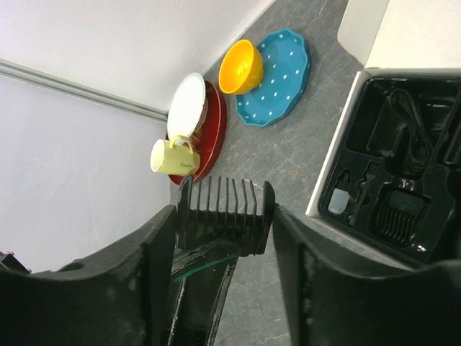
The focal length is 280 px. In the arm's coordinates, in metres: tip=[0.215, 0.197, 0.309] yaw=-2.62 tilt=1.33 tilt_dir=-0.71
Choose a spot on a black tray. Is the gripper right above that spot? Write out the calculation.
Black tray: at (408, 215)
Spot straight below the gripper: (225, 212)
Offset right in the image ≈ -0.006 m, ignoring height (the point only appears right of the landing spot because of the viewpoint)
Offset up in the image ≈ 0.020 m
Image right, in the arm's axes = (cos(yaw), sin(yaw)) = (cos(-2.62), sin(-2.62)) = (-0.867, -0.498)
Image up, in the arm's axes = (-sin(yaw), cos(yaw)) = (0.498, -0.867)
Move = offset right * image right + offset up * image up = -0.006 * (-0.867, -0.498) + 0.020 * (0.498, -0.867) = (0.015, -0.014) m
New position = tip + move = (0.215, 0.197) + (0.015, -0.014) = (0.230, 0.183) m
Distance to move = sqrt(0.015^2 + (-0.014)^2) = 0.021 m
Lined up (within 0.02 m)? 0.021 >= 0.02, so no
